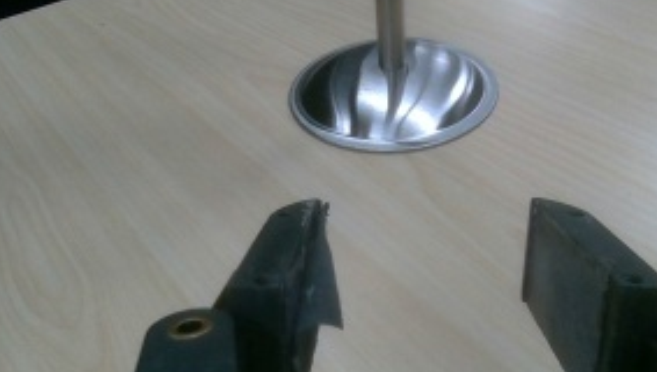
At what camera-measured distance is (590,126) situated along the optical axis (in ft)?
1.015

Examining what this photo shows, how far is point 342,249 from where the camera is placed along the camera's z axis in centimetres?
26.3

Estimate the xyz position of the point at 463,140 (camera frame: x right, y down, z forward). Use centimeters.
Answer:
(8.6, -2.9, 31.4)

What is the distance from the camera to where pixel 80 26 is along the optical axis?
491mm

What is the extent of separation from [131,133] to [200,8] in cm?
19.2

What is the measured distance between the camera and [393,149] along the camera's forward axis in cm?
31.3

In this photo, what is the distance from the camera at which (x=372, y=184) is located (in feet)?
0.968

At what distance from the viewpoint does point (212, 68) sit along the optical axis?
1.351ft

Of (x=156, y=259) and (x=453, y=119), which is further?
(x=453, y=119)

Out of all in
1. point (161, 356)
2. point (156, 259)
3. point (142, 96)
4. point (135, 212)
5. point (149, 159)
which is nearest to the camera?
point (161, 356)

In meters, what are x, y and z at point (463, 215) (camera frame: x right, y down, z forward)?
(0.074, 0.016, 0.269)

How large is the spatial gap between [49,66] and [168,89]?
121 millimetres

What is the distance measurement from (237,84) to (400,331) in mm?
240

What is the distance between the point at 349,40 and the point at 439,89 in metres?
0.112

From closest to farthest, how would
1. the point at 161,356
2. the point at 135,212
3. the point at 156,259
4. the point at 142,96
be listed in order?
the point at 161,356, the point at 156,259, the point at 135,212, the point at 142,96

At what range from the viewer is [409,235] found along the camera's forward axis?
0.264m

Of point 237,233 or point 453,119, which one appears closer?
point 237,233

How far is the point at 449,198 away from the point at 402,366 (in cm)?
10.4

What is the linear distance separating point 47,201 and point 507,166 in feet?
0.906

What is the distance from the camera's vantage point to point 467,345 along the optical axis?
215mm

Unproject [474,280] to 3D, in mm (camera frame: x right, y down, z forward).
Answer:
(72, 46, 239)

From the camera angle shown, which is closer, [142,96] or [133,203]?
[133,203]

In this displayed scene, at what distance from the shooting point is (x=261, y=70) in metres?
0.402
